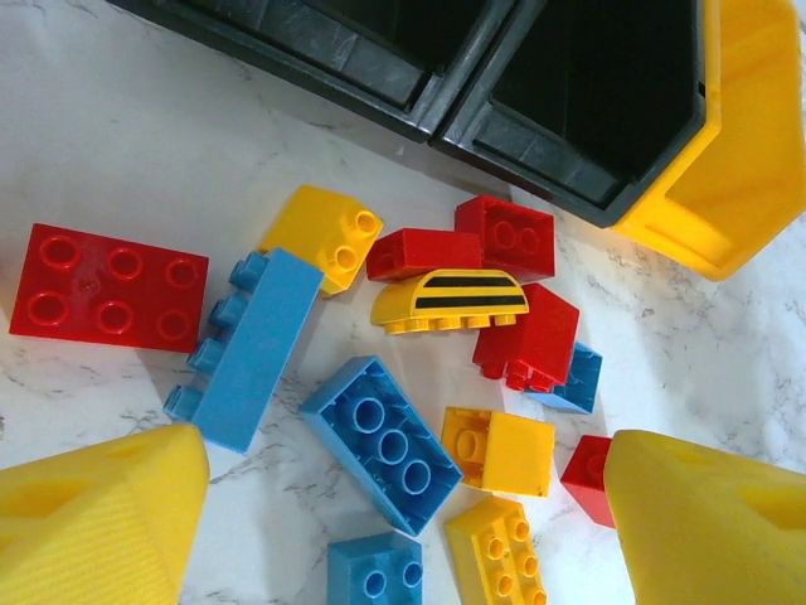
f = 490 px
### If the striped yellow lego at column 443, row 299 tows the red lego at column 91, row 289 behind it, which way is the pair heading in the image, right or left?
right

### To nest the red lego at column 91, row 289 onto the long blue lego at column 362, row 416, which horizontal direction must the red lego at column 91, row 289 move as the camera sees it: left or right?
right

